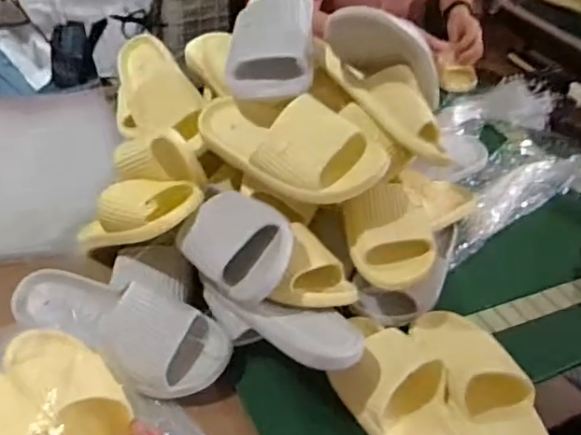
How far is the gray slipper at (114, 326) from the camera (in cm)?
64.8
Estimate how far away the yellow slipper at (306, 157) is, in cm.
68.7
